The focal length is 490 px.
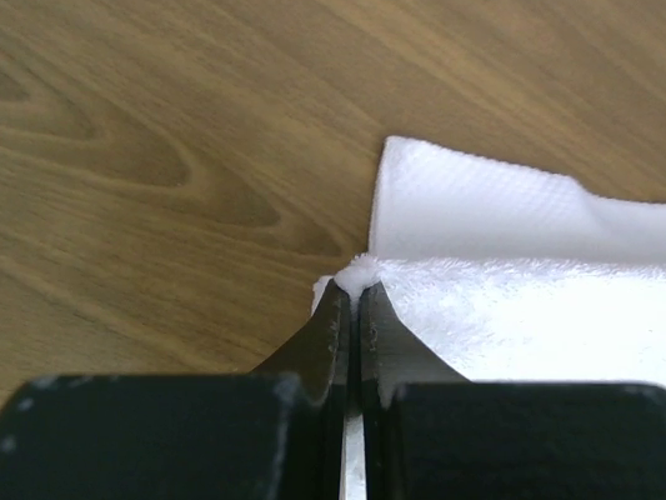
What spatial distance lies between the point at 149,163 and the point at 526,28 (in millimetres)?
184

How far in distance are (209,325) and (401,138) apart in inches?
4.22

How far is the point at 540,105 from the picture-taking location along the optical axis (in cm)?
22.6

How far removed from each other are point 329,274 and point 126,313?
0.240 ft

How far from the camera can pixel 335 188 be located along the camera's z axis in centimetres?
19.4

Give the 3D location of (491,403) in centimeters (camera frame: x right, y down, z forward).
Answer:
(1.1, 1.0, 3.3)

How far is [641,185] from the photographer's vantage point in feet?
0.800

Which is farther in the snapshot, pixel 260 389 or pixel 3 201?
pixel 3 201

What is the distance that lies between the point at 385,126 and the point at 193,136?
0.253ft

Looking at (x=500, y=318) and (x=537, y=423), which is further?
(x=500, y=318)

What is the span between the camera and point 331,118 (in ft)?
0.638

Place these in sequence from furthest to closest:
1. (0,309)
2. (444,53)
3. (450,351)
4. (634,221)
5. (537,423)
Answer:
1. (634,221)
2. (444,53)
3. (450,351)
4. (0,309)
5. (537,423)

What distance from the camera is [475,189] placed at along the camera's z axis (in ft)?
0.685

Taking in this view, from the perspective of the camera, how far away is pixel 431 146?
20.7 centimetres

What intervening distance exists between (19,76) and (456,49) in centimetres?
17.1

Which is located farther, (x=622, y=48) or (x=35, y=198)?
(x=622, y=48)

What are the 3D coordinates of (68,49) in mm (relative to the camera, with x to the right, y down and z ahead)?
(-91, -69, 168)

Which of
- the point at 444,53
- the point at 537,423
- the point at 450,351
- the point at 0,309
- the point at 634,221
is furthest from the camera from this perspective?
the point at 634,221

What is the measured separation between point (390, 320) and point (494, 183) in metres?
0.128

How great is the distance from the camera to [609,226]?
22.6cm

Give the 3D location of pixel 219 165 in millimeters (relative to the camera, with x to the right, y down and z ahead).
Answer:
(-42, -31, 181)

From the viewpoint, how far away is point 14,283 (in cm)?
16.1

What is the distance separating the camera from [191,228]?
0.177 m
